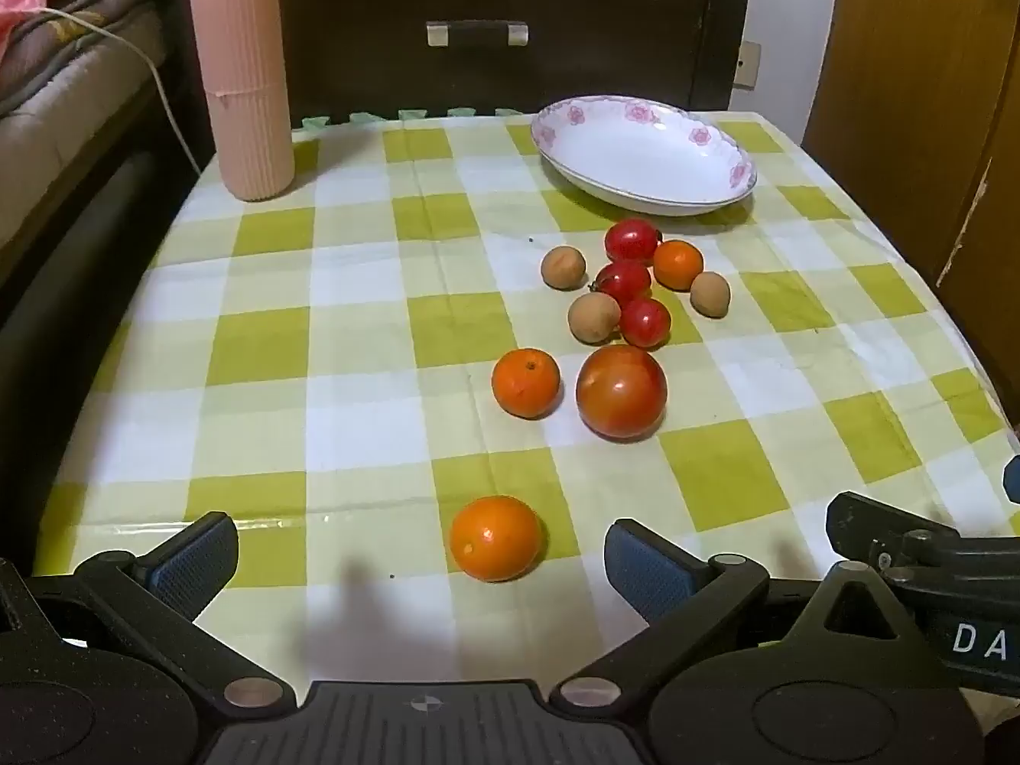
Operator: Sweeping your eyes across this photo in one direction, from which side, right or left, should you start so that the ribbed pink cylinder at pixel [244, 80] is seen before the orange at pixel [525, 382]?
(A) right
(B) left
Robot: (B) left
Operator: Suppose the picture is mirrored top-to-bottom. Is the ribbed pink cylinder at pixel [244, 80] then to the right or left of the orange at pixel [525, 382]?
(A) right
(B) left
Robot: (B) left
